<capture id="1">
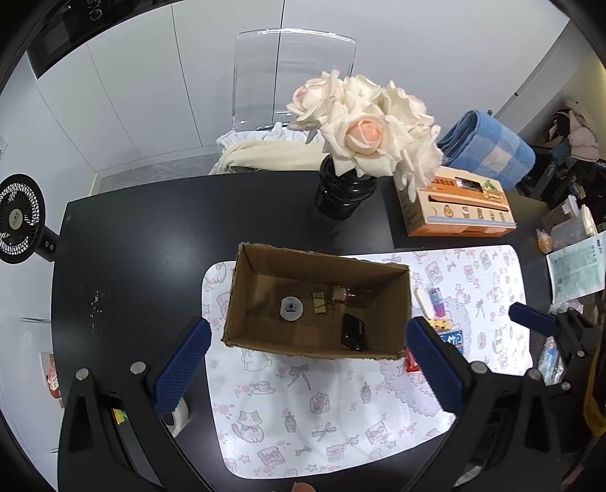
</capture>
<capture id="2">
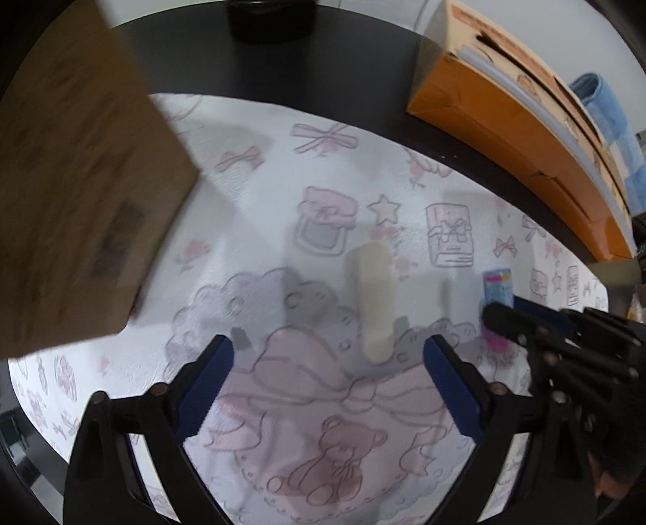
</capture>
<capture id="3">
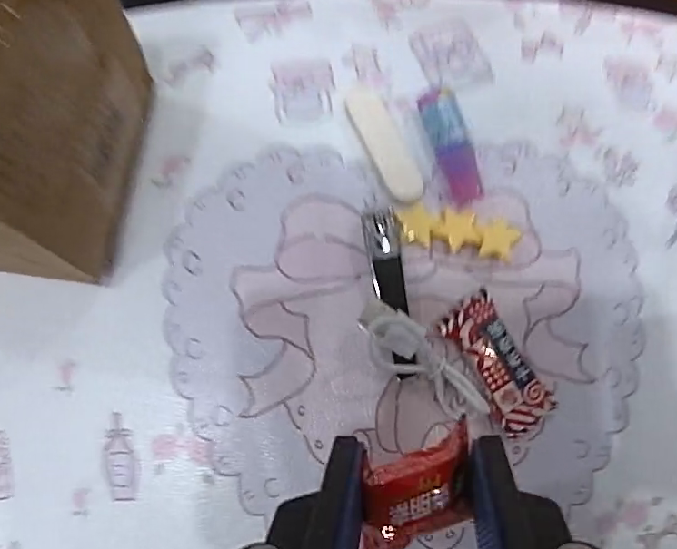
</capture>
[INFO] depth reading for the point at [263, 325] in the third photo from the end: 33.4 cm
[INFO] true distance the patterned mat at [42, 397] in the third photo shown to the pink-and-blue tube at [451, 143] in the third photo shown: 22.7 cm
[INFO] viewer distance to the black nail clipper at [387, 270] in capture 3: 24.1 cm
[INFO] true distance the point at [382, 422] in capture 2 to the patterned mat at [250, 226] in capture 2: 14.0 cm
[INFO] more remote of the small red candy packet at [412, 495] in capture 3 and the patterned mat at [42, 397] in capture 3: the patterned mat
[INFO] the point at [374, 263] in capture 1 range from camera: 25.3 cm
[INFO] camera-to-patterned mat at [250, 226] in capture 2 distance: 12.7 cm
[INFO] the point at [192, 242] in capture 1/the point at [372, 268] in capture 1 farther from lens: the point at [192, 242] in capture 1
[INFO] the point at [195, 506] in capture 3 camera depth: 22.8 cm
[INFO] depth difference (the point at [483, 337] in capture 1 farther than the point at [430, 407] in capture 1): 5.9 cm
